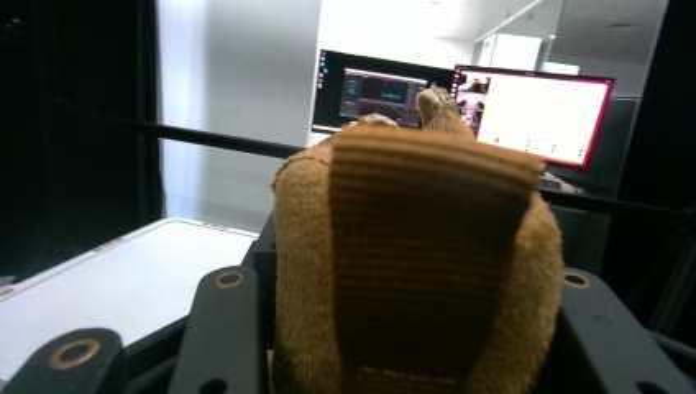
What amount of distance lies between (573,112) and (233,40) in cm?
141.8

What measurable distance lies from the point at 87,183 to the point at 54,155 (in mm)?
165

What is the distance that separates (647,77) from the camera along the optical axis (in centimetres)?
102.7

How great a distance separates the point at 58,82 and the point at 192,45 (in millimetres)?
525

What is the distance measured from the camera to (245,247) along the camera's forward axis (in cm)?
40.9

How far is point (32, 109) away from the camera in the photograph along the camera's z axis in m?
1.17

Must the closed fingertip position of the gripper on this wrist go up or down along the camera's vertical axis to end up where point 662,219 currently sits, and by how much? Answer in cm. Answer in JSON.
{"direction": "down", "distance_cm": 5.0}

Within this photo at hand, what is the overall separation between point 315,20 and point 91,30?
0.82m

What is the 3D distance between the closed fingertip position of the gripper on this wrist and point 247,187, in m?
1.72

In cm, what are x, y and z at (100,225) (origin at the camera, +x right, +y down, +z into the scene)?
(-99.2, 11.4, 142.9)

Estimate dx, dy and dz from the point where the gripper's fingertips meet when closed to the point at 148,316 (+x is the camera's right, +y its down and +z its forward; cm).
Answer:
(-16.4, 8.5, 16.5)

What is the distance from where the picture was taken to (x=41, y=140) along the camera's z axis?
3.909 feet

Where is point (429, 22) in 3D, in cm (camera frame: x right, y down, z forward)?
(40.9, -86.7, 175.1)

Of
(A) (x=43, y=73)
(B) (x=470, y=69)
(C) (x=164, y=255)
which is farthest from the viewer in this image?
(B) (x=470, y=69)

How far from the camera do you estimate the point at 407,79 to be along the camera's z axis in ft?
5.18

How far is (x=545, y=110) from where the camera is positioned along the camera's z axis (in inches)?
56.08

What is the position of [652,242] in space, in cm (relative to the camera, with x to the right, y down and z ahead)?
(99.4, 14.5, 114.7)

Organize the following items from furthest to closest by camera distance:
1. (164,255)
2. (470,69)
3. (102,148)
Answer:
1. (470,69)
2. (102,148)
3. (164,255)

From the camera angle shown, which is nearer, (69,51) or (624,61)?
(69,51)

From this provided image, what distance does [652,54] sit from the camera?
1010 mm

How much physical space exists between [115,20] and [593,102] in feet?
5.75

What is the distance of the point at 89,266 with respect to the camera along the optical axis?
0.33m

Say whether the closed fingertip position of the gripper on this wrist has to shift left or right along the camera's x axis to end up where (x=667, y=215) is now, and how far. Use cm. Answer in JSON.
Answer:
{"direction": "right", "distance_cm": 84.7}

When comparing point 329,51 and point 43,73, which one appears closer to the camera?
point 43,73

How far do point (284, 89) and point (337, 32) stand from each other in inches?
13.92

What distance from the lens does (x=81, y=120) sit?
123.3 cm

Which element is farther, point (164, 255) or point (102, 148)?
point (102, 148)
